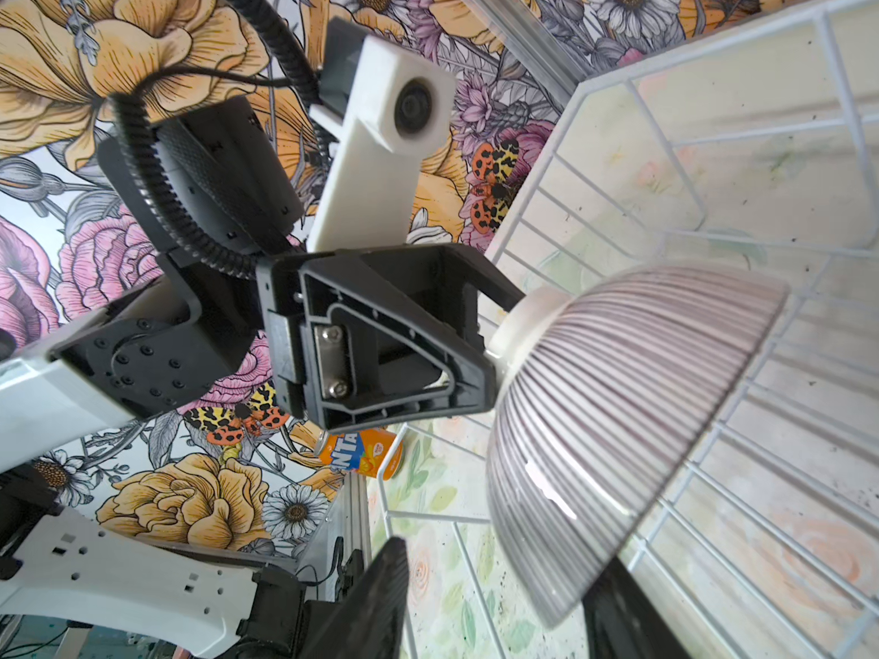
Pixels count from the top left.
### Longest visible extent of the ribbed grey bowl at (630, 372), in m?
approx. 0.078 meters

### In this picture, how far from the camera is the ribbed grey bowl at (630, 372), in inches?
approx. 3.1 inches

